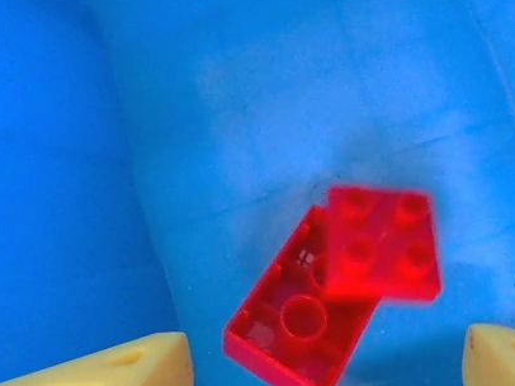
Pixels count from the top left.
A hand reaching in from which edge of the photo is more likely to knock the blue bin seen at column 165, row 46, right or left?
Answer: Left.
Which vertical edge of the picture, right or left, is furthest from the blue bin seen at column 165, row 46?
Answer: Right.
